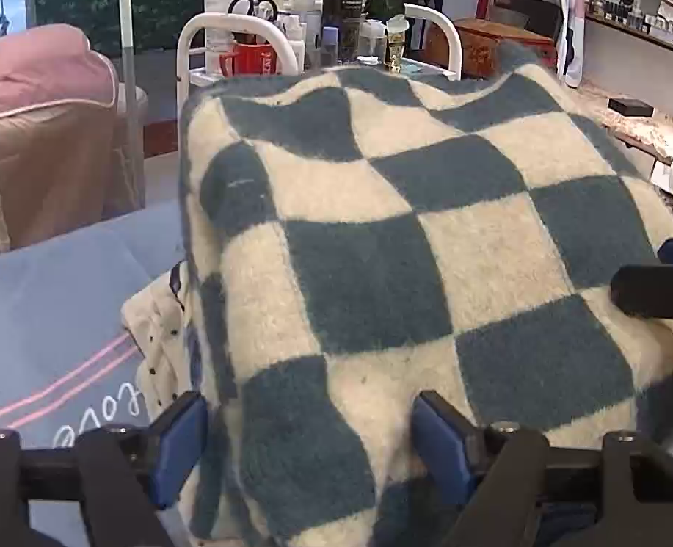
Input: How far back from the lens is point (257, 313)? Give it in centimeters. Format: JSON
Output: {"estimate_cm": 13.9}
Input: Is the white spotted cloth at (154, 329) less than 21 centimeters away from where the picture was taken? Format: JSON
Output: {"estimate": false}
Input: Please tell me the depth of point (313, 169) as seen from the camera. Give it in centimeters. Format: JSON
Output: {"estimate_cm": 17.9}
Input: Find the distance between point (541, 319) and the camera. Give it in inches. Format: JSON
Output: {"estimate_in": 6.6}
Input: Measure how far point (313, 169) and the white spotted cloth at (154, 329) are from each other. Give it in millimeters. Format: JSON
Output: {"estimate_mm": 172}
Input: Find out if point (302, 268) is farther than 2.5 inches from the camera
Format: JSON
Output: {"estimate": true}
